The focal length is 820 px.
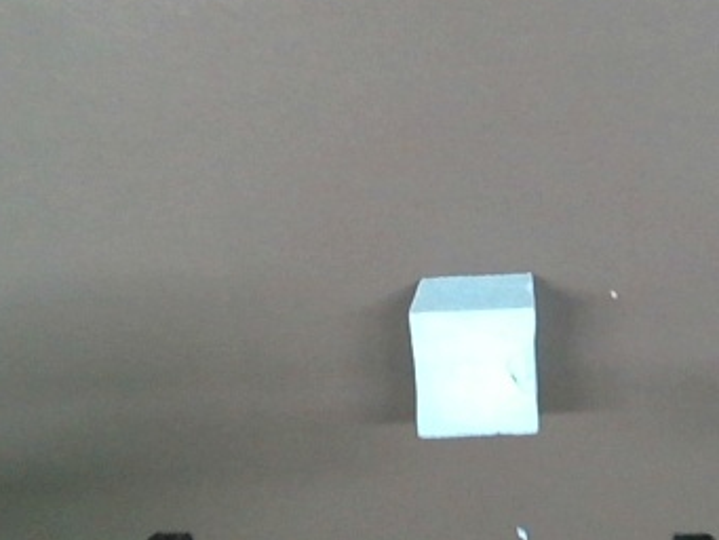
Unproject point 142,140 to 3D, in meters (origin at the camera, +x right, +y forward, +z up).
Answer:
(-0.109, 0.432, 0.066)

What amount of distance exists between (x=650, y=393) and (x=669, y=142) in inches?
5.29

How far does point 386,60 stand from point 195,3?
97 mm

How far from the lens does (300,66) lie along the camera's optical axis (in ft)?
1.340

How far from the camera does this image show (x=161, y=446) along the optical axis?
1.563 feet

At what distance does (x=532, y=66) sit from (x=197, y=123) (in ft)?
0.557

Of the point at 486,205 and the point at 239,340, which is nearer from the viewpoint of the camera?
the point at 486,205

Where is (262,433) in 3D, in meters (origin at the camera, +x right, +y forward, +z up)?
(-0.053, 0.464, -0.091)

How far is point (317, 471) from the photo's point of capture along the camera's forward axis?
46.5 cm

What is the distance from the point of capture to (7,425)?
48.8 centimetres

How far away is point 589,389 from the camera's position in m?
0.427

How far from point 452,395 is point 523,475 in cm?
10.1

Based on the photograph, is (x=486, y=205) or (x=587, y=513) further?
(x=587, y=513)

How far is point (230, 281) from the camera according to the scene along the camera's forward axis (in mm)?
444

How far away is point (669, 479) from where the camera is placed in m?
0.433

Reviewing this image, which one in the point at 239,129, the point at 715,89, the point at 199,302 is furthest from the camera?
the point at 199,302

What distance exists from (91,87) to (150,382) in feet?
0.522

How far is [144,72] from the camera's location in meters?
0.423

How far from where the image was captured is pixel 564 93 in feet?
1.280

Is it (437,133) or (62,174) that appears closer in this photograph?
(437,133)

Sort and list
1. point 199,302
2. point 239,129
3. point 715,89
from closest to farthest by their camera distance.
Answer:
point 715,89 < point 239,129 < point 199,302

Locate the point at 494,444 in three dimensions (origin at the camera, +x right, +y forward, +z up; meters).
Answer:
(0.074, 0.444, -0.096)

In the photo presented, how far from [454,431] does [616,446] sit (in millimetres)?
111
